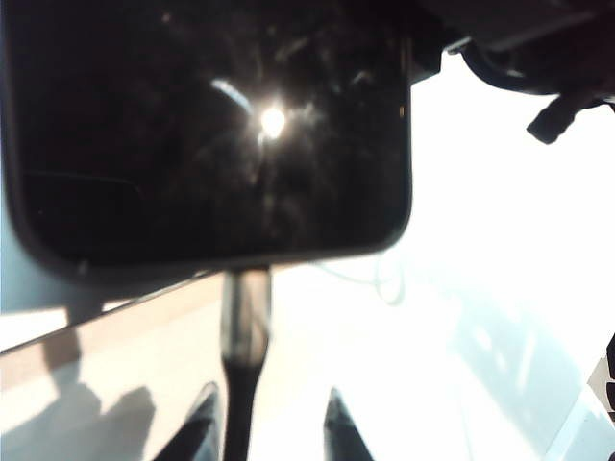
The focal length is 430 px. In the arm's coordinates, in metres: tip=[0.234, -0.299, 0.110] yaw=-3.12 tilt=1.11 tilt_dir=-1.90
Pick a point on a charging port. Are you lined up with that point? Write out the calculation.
Charging port: pixel (246, 262)
Spot straight below the gripper: (153, 426)
Gap right in the image ≈ -0.019 m (measured parallel to the ground, though from here the point appears right of the landing spot)
Gap up in the image ≈ 0.022 m
Image right, in the arm's axes = (cos(yaw), sin(yaw)) = (cos(-3.12), sin(-3.12)) = (-1.000, -0.022)
Image up, in the arm's axes = (-sin(yaw), cos(yaw)) = (0.022, -1.000)
Move = gap right · image right + gap up · image up = -0.019 · (-1.000, -0.022) + 0.022 · (0.022, -1.000) = (0.019, -0.022) m
Target = tip + move = (0.234, -0.299) + (0.019, -0.022) = (0.253, -0.321) m
Length of the move = √(0.019² + (-0.022)²) = 0.029 m
Lined up (within 0.02 m)? 0.029 ≥ 0.02, so no
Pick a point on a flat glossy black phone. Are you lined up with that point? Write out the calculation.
Flat glossy black phone: pixel (212, 125)
Spot straight below the gripper: (153, 426)
Gap right in the image ≈ -0.032 m (measured parallel to the ground, though from here the point appears right of the landing spot)
Gap up in the image ≈ 0.042 m
Image right, in the arm's axes = (cos(yaw), sin(yaw)) = (cos(-3.12), sin(-3.12)) = (-1.000, -0.022)
Image up, in the arm's axes = (-sin(yaw), cos(yaw)) = (0.022, -1.000)
Move = gap right · image right + gap up · image up = -0.032 · (-1.000, -0.022) + 0.042 · (0.022, -1.000) = (0.033, -0.041) m
Target = tip + move = (0.234, -0.299) + (0.033, -0.041) = (0.267, -0.340) m
Length of the move = √(0.033² + (-0.041)²) = 0.053 m
Lined up (within 0.02 m)? 0.053 ≥ 0.02, so no
